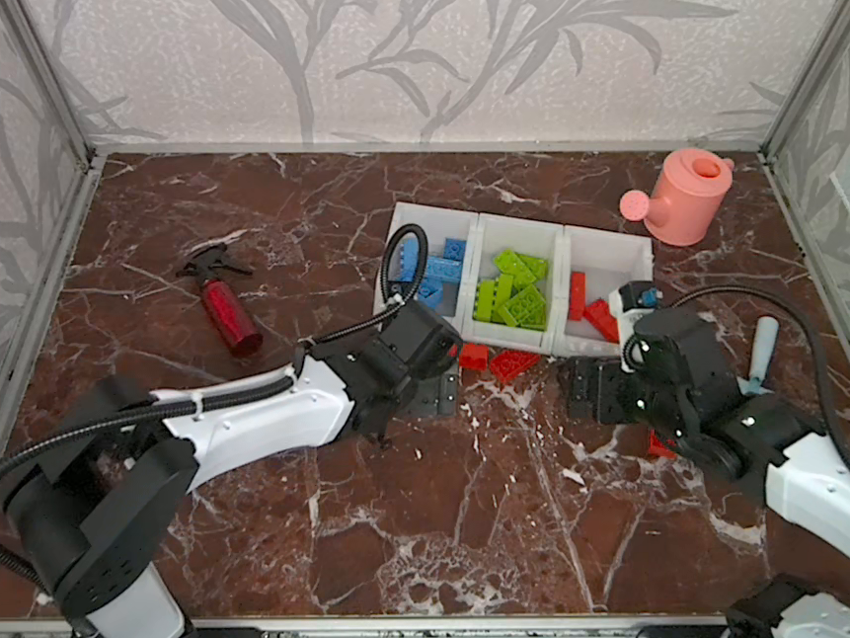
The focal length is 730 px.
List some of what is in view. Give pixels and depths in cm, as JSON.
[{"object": "red lego", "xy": [578, 289], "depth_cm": 101.4}, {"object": "red lego by bin", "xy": [506, 366], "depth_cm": 95.3}, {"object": "green lego", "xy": [528, 308], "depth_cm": 98.2}, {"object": "green lego near bottle", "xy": [486, 290], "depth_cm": 101.7}, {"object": "green lego", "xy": [504, 312], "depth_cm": 96.8}, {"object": "green lego", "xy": [509, 262], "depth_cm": 105.8}]
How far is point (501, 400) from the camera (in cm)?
94.4
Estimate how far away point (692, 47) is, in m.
1.130
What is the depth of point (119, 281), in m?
1.069
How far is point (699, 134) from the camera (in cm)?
126.7
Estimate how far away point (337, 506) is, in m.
0.862
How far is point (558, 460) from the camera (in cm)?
89.4
